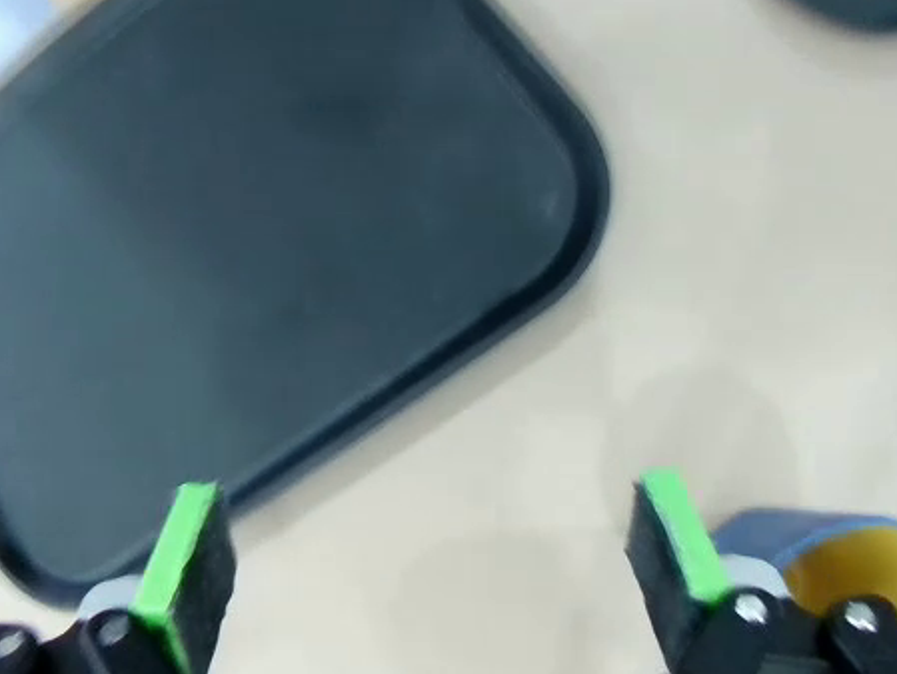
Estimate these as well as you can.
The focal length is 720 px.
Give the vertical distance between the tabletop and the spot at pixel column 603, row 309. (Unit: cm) It's 0.0 cm up.
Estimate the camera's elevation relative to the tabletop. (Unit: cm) The camera is at 29.2 cm.
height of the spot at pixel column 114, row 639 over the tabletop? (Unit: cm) Its height is 20.4 cm.
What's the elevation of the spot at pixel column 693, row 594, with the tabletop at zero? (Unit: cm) It's 18.2 cm up.
